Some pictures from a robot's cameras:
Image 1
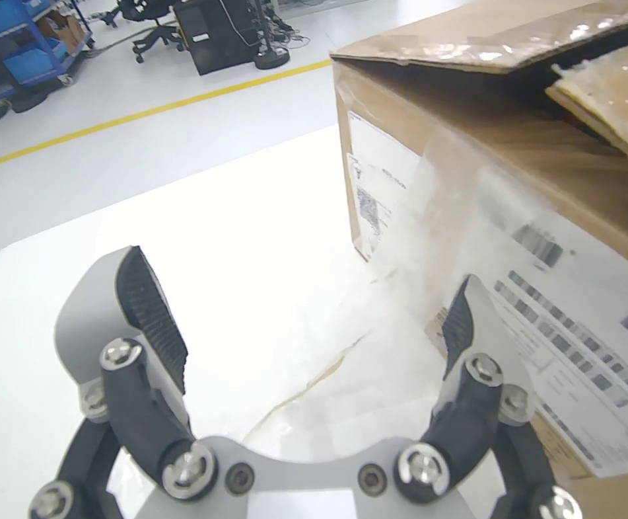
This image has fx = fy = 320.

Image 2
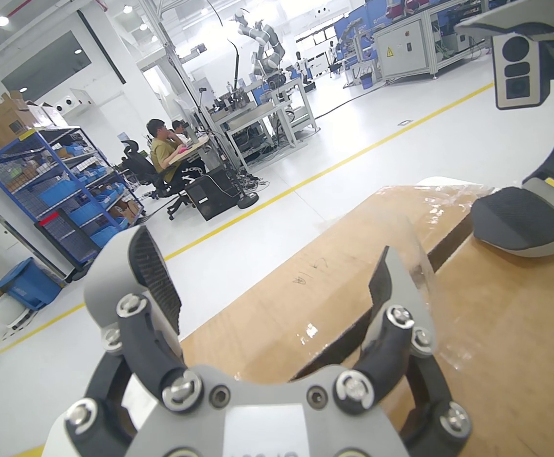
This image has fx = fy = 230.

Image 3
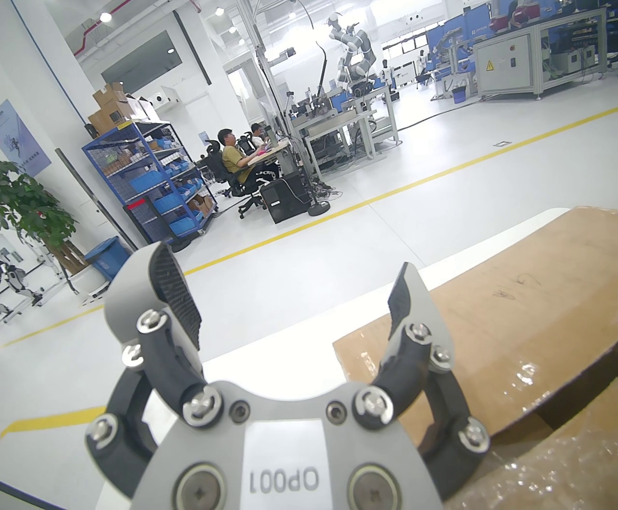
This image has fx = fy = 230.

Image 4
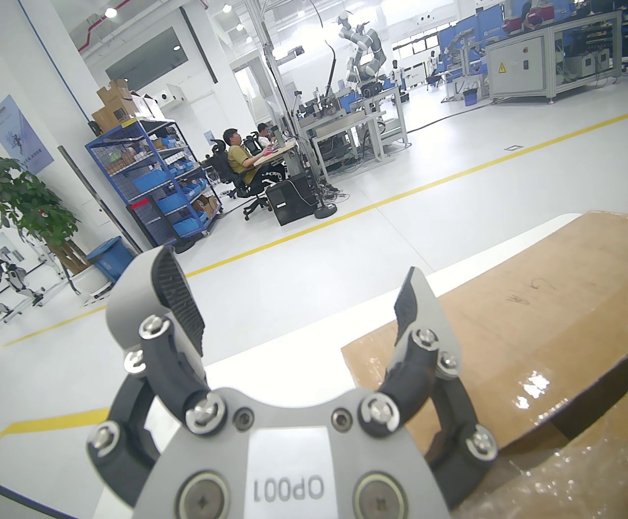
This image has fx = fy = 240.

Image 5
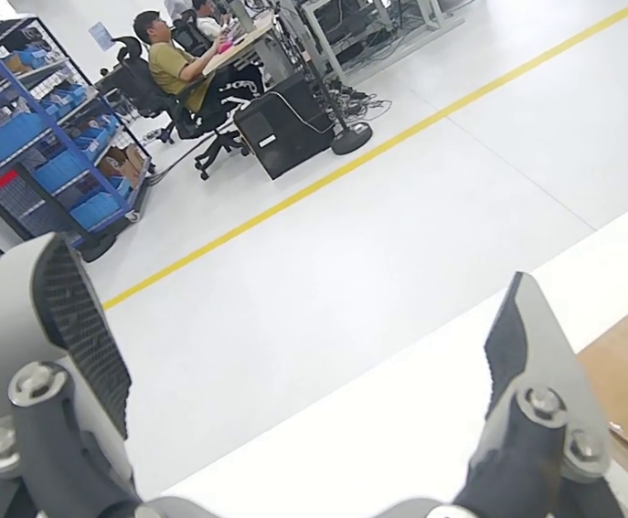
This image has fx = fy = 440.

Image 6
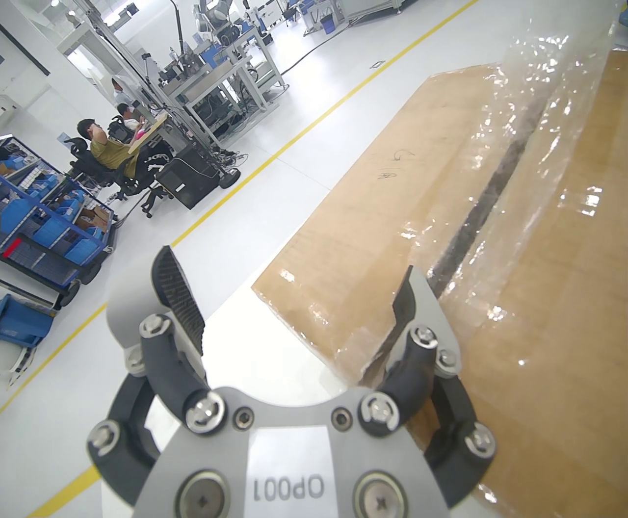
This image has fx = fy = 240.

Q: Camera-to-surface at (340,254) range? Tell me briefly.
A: Estimated at 177 mm.
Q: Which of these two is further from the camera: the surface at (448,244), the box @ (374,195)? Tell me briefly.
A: The box @ (374,195) is the more distant one.
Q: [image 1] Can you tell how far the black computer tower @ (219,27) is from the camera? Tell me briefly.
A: I'd say 2114 mm.
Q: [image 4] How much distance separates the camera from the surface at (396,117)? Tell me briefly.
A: That's 3513 mm.
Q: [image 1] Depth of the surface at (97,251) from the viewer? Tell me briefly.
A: Maybe 365 mm.
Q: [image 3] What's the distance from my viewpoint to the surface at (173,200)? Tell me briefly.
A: Roughly 3250 mm from the viewpoint.
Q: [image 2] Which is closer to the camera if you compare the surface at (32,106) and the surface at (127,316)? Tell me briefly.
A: The surface at (127,316), I think.
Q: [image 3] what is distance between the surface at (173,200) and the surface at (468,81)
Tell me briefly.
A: Just about 5610 mm.
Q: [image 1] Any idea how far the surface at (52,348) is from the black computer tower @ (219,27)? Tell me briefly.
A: Around 2512 mm, point to point.
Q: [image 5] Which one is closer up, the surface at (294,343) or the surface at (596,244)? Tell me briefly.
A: The surface at (596,244), I think.
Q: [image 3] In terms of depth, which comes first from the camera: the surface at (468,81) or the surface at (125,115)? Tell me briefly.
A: It looks like the surface at (125,115) is nearer.
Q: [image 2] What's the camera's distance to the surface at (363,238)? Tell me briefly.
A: Somewhere near 217 mm.
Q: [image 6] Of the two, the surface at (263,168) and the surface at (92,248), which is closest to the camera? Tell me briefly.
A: Should be the surface at (263,168).
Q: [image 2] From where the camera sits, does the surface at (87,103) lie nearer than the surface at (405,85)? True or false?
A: False
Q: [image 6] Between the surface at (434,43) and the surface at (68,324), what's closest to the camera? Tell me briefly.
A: The surface at (434,43) is closer to the camera.
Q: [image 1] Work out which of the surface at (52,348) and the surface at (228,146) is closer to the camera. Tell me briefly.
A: The surface at (52,348) is nearer the lens.
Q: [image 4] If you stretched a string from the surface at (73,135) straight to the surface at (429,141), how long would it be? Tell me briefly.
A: Roughly 4716 mm in a straight line.
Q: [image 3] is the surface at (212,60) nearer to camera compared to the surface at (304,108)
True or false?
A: False
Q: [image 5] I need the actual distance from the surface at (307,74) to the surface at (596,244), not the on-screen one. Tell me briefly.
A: Roughly 2445 mm in a straight line.
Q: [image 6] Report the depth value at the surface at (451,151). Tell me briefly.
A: It's about 178 mm away.
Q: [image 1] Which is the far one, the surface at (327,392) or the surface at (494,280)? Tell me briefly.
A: The surface at (327,392), I'd say.
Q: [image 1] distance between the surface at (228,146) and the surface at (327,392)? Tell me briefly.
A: Looks like 1650 mm.
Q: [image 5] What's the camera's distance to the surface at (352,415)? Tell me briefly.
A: Roughly 473 mm.
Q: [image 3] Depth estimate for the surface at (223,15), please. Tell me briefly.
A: About 4299 mm from the camera.
